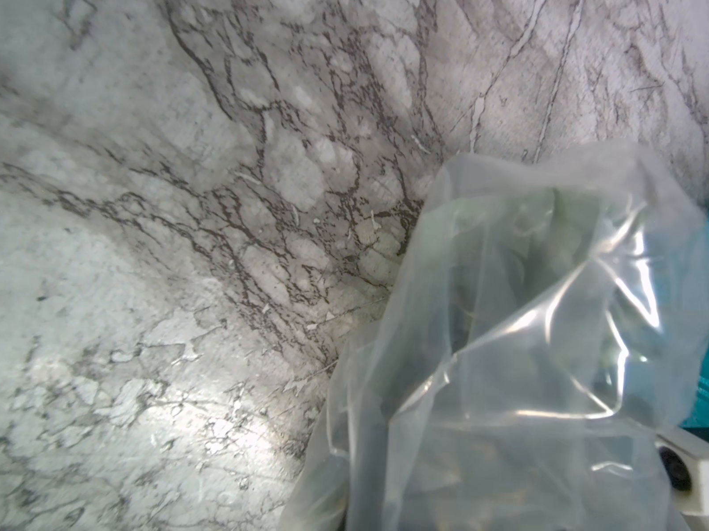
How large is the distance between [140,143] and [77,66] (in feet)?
0.086

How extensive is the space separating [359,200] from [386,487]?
116mm

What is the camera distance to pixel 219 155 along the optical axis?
0.423 ft

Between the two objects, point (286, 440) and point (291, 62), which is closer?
point (291, 62)

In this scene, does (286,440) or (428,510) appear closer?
(428,510)

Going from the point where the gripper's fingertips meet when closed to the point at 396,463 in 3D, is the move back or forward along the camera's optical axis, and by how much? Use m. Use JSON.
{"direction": "back", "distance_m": 0.018}

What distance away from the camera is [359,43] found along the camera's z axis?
139 millimetres

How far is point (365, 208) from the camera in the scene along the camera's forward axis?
15.4cm

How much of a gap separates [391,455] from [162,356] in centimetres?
10.9

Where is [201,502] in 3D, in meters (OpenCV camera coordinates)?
(-0.075, 0.109, 0.152)

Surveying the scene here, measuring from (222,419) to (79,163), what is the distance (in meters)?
0.114

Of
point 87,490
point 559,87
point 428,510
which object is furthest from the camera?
point 559,87

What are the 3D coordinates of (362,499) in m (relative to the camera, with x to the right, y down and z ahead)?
(0.004, 0.082, 0.110)

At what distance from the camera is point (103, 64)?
11.3 centimetres

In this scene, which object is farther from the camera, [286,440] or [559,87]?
[559,87]

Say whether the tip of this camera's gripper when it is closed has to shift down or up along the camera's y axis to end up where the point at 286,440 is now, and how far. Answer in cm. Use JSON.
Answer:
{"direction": "down", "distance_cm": 3.6}

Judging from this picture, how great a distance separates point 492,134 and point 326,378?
164 mm

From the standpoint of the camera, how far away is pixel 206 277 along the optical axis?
135 millimetres

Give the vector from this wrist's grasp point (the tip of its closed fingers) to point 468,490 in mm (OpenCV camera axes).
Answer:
(44, 45, 37)

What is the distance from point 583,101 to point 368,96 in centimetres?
16.3

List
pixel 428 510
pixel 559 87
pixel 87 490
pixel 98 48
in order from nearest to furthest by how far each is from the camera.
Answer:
pixel 428 510
pixel 98 48
pixel 87 490
pixel 559 87

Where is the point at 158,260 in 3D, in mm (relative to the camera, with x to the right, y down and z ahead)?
(-79, -2, 129)

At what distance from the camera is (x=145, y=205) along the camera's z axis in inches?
4.88

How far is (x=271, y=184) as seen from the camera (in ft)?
0.451

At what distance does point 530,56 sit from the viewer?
0.173 metres

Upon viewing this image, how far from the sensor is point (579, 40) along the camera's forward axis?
7.22 inches

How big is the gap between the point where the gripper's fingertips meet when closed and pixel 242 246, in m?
0.094
